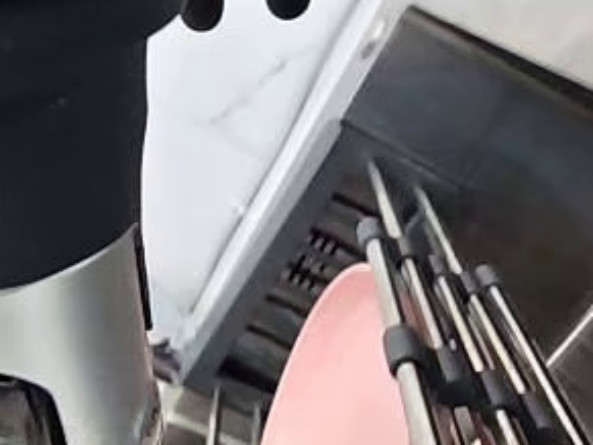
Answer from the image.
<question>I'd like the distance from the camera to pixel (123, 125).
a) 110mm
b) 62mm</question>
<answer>b</answer>
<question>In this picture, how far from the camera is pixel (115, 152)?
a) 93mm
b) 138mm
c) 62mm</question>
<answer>c</answer>
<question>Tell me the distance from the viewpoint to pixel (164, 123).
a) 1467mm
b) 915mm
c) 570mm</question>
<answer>c</answer>
